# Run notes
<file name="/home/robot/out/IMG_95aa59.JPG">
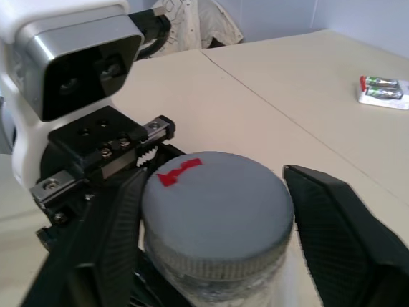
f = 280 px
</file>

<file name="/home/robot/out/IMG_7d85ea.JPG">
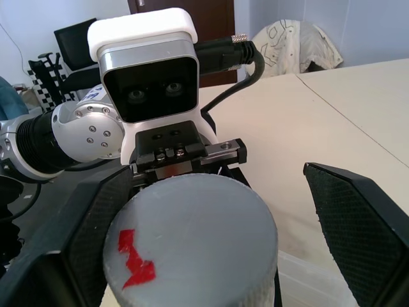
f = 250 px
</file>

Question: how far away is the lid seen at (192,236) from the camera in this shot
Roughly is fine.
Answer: Around 71 mm.

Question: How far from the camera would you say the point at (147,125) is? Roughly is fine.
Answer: It's roughly 151 mm from the lens.

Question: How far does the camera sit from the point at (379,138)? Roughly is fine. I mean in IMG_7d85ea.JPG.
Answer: It's 389 mm away.

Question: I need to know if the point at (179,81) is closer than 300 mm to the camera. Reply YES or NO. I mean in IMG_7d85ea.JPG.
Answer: YES.

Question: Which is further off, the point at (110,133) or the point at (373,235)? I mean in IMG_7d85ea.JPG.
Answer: The more distant is the point at (110,133).

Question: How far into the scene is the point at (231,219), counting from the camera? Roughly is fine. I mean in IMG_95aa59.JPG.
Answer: It's roughly 83 mm from the lens.

